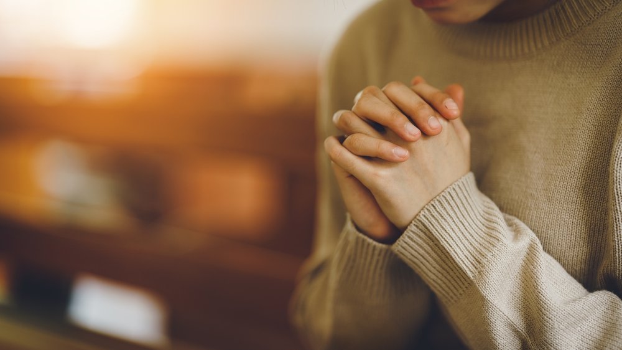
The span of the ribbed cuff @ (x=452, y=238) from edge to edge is 9 cm.
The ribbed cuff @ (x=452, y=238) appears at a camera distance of 61 cm.
